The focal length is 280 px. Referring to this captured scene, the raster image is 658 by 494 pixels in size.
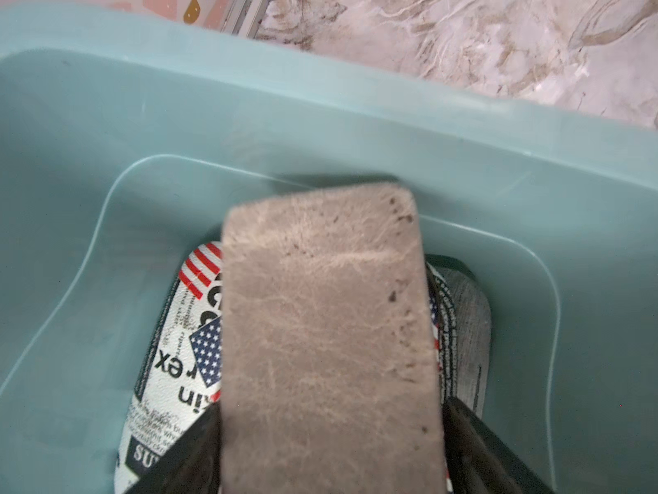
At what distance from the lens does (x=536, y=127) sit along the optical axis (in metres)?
0.065

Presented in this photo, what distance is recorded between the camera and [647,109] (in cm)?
23.8

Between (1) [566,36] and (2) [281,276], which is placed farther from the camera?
(1) [566,36]

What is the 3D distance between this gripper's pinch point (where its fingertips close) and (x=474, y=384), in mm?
76

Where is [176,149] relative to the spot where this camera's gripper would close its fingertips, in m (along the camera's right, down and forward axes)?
(-0.058, -0.087, 0.011)

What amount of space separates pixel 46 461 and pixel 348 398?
15.2cm

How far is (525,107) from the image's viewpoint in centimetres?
6.6

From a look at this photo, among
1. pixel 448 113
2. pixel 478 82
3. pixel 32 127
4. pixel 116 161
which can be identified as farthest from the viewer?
pixel 478 82

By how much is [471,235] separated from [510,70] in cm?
23.1

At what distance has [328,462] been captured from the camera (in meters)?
0.072

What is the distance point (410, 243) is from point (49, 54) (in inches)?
4.34

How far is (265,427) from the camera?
0.248ft

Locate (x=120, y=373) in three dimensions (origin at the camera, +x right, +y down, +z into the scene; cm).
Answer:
(-12.0, 6.8, 15.8)

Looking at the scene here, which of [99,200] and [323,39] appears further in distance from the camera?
[323,39]

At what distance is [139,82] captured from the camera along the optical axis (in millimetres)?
80

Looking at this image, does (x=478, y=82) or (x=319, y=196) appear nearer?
(x=319, y=196)

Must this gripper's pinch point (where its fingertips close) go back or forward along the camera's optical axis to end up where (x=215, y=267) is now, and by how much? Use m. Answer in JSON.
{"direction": "forward", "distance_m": 0.075}

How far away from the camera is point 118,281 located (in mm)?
147

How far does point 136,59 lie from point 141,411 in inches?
6.72

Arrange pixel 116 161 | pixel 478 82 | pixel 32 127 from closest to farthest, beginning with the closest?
pixel 32 127, pixel 116 161, pixel 478 82

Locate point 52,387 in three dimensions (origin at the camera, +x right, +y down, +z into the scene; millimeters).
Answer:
(-123, 59, 122)

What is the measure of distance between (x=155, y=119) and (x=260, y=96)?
0.138 feet

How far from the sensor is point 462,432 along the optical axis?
7.7 centimetres

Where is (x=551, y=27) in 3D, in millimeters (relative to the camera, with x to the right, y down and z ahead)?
(200, -184, 253)

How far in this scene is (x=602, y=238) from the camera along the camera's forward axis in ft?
0.255

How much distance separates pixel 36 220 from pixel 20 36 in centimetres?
5.8

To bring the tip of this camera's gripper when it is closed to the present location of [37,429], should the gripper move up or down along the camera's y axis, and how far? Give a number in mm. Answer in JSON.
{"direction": "down", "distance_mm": 20}
